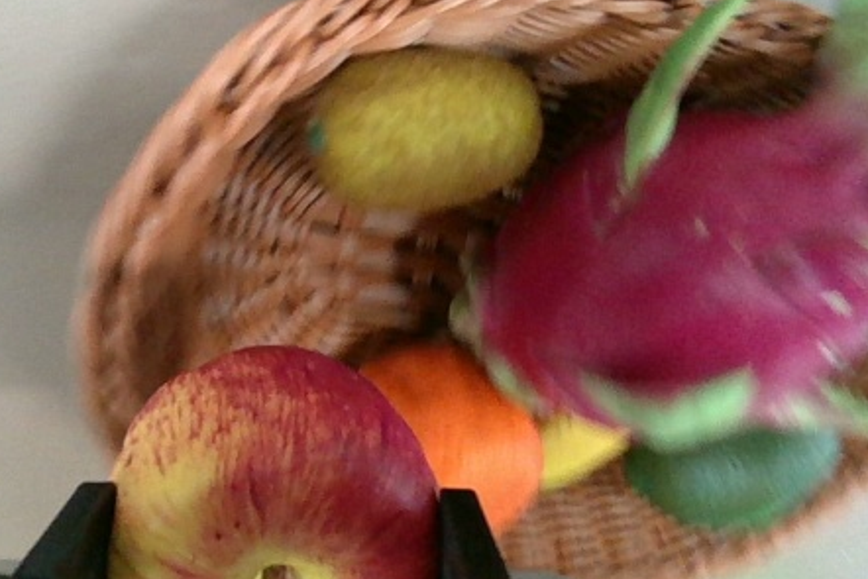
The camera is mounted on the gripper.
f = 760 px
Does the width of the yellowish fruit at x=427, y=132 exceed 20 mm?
Yep
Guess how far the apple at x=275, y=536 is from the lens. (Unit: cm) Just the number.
13.4
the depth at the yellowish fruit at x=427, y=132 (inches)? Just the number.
7.9
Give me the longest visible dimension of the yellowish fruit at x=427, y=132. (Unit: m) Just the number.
0.066
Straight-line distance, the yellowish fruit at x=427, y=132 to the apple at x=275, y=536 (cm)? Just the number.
11.2
